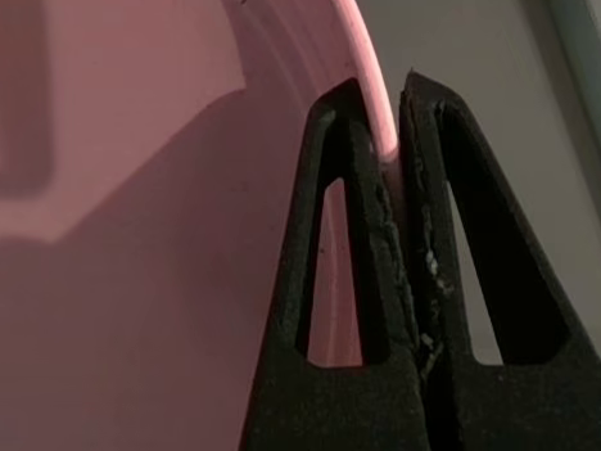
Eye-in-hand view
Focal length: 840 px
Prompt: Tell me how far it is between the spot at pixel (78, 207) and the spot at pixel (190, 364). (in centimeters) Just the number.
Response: 3.9

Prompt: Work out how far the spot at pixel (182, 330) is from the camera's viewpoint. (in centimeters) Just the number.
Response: 16.2

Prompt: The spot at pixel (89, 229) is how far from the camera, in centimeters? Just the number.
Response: 16.8

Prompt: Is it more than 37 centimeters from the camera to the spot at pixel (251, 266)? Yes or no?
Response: No

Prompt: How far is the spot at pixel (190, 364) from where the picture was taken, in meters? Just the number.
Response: 0.161

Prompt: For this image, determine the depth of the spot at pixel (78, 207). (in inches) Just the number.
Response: 6.7

